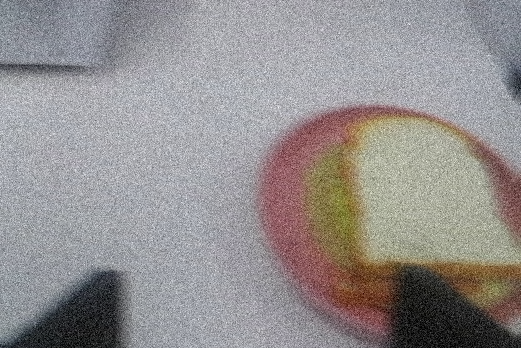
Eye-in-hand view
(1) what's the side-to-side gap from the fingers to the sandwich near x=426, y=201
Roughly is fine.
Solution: Right 12 centimetres.
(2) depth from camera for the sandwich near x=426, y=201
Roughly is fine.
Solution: 38 centimetres.
